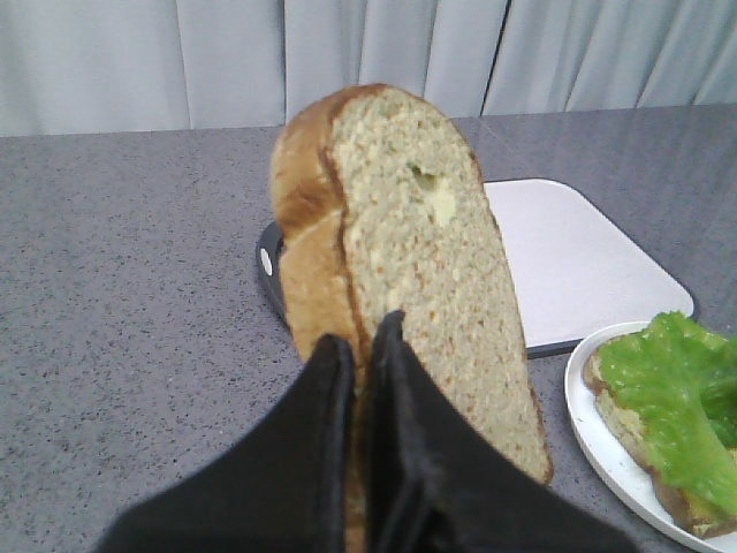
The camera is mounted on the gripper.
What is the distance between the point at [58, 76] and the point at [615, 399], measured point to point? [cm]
62.7

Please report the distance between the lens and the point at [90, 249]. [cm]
49.0

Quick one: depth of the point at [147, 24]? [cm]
60.8

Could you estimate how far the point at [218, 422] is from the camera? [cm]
36.0

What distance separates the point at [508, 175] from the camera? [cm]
66.5

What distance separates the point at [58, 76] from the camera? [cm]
62.0

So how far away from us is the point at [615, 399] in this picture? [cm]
36.7

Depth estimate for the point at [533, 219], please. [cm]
57.7

